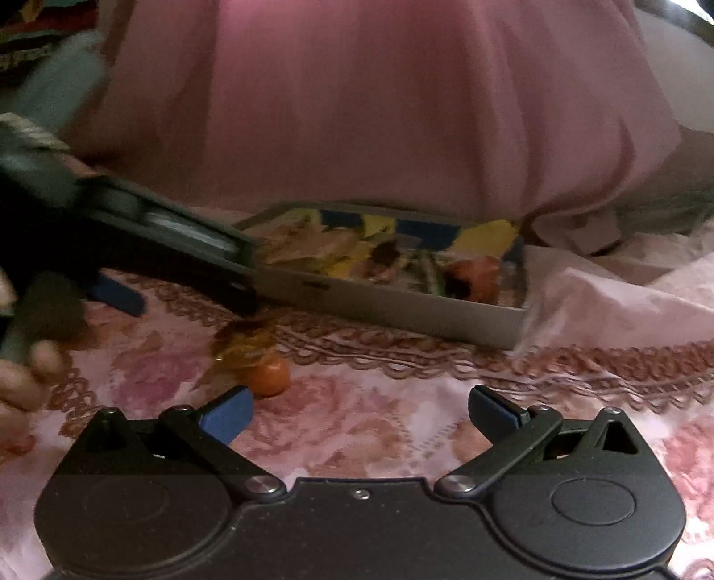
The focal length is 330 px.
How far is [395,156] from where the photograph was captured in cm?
51.8

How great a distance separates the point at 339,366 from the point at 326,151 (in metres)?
0.48

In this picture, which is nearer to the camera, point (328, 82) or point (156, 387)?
point (156, 387)

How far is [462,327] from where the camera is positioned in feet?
0.80

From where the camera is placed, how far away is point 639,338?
193mm

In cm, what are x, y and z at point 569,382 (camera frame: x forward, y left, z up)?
(20.3, -15.0, -5.3)

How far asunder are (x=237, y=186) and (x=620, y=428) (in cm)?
75.5

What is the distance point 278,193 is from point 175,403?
1.679ft

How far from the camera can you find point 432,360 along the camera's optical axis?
235 mm

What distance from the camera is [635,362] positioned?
0.19m

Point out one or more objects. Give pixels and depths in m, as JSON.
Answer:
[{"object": "small round orange candy", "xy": [268, 377], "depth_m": 0.220}]

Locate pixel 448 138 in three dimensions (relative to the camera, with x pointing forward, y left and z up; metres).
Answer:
(0.453, -0.133, 0.260)

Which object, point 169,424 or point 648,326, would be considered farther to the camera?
point 648,326

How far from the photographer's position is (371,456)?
7.04 inches

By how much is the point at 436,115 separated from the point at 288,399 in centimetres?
46.3

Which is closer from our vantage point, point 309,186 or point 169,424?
point 169,424

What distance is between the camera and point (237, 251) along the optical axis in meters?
0.14

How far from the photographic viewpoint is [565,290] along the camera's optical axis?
0.24 metres
